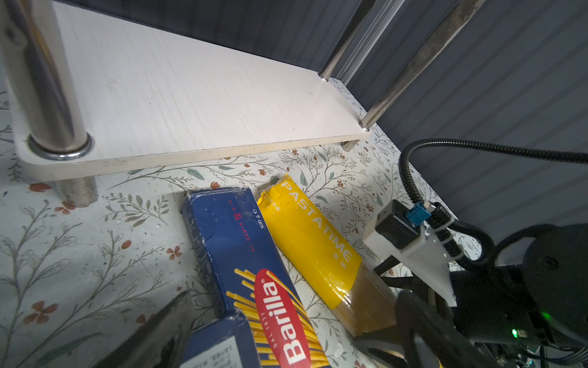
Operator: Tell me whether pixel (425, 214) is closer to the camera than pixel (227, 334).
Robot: No.
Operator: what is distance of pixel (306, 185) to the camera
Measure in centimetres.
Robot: 35.1 centimetres.
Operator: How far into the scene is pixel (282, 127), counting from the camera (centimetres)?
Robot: 29.3 centimetres.
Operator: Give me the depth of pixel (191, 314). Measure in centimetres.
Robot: 9.3 centimetres.
